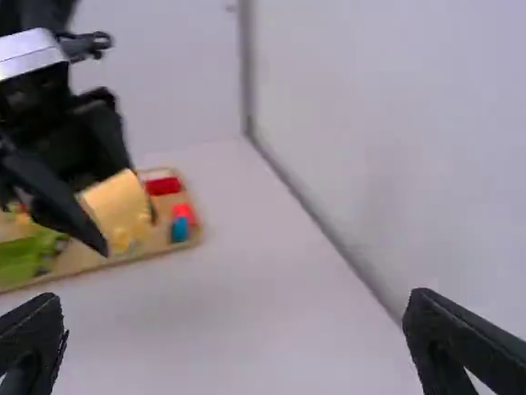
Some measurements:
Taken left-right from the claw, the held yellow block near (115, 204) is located 72 millimetres left.
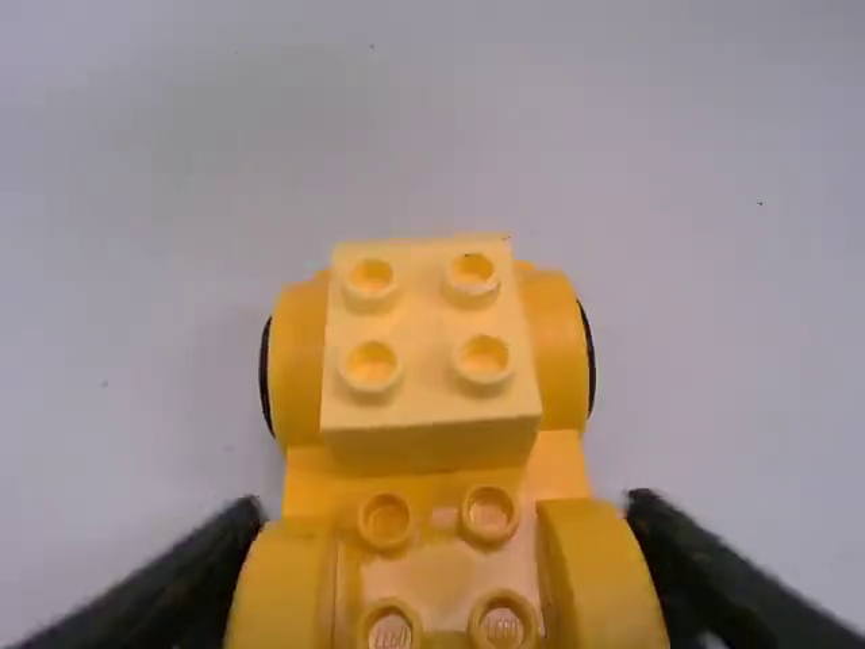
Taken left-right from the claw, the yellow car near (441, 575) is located 1 millimetre left.
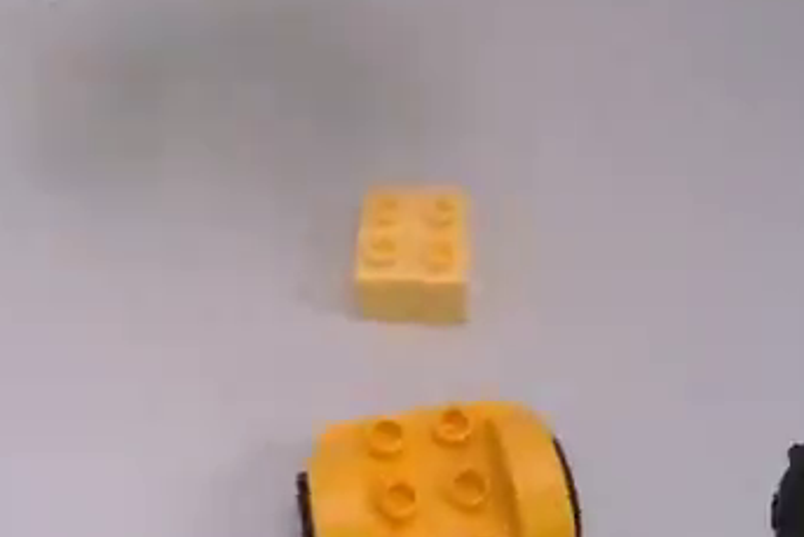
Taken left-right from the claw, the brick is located 22 millimetres right.
